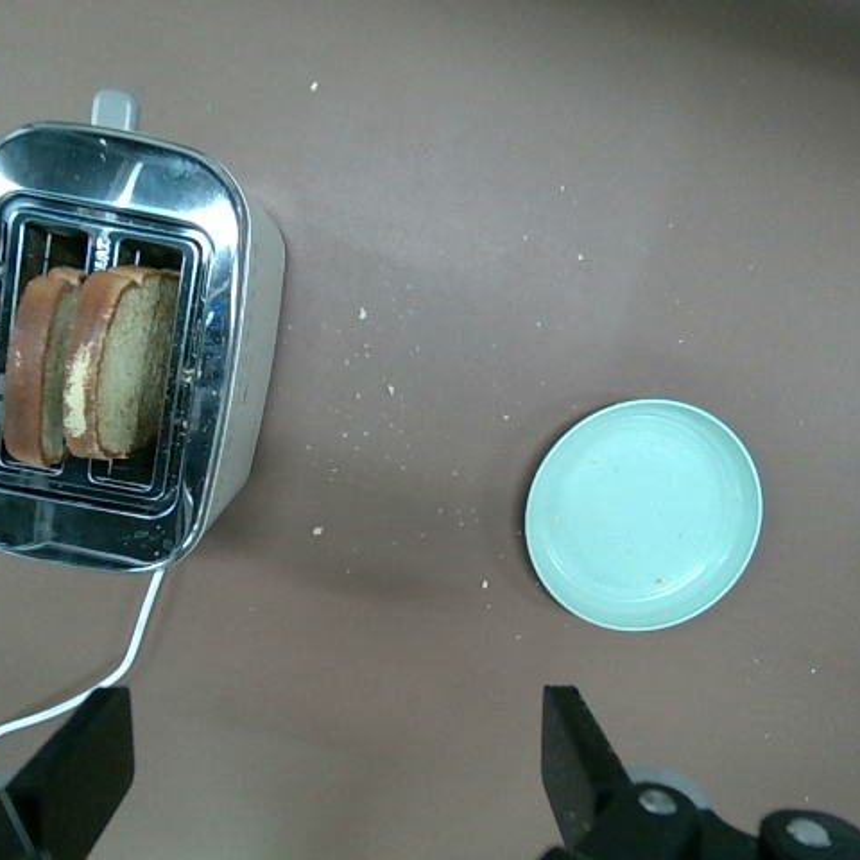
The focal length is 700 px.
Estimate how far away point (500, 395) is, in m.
0.57
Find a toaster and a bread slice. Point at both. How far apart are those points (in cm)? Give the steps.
Toaster: pixel (94, 197), depth ≈ 36.9 cm
Bread slice: pixel (124, 312), depth ≈ 35.5 cm
Difference in the image plane ≈ 6.8 cm
Depth difference = 36.9 - 35.5 = 1.4 cm
Straight-line distance = √(difference in the image plane² + depth difference²) = √(6.8² + 1.4²) = 6.9 cm
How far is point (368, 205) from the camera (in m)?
0.55
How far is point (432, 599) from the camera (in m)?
0.60
